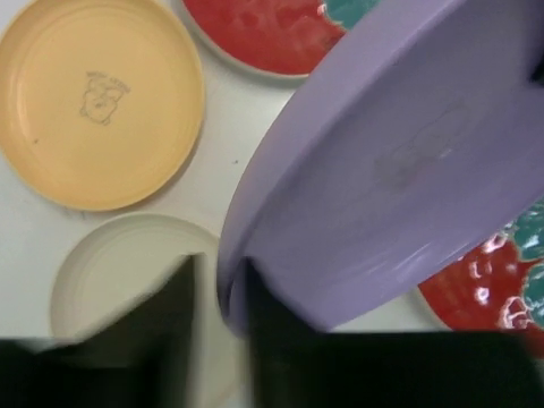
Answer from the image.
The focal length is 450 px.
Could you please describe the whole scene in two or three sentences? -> Several round plates or dishes are on a white surface, including a yellow one with a small animal drawing, a cream one, and red ones with green patterned areas. A purple plate or dish is in front of them, close to the camera. Dark, blurry gripper parts are visible along the bottom edge.
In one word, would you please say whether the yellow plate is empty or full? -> Empty
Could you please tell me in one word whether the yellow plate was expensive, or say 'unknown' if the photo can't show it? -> Unknown
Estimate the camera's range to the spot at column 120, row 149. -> About 0.398 m.
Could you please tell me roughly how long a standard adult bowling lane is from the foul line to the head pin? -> It is 60 feet, or about 18.3 metres, from the foul line to the head pin.
